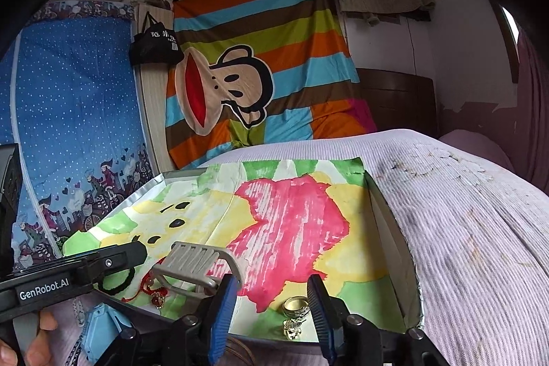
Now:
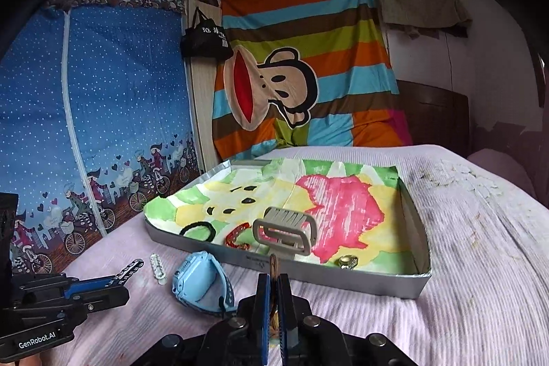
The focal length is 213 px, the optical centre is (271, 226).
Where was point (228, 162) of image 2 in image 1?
[160, 176]
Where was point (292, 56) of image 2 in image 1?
[246, 53]
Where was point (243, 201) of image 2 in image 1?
[171, 225]
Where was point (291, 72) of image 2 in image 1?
[244, 70]
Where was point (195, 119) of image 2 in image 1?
[148, 129]
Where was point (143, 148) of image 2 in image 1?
[93, 167]
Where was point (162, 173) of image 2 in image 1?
[116, 191]
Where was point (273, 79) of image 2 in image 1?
[225, 79]
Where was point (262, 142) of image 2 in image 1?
[217, 146]
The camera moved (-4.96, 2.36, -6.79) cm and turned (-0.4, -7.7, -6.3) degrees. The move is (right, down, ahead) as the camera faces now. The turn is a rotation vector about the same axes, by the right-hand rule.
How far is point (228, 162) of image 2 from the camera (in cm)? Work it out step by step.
In image 1: (160, 176)
Lens distortion: too large to triangulate
Depth ≈ 42.7 cm
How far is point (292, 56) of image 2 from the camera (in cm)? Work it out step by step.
In image 1: (246, 53)
Lens distortion: too large to triangulate
Depth ≈ 117.6 cm
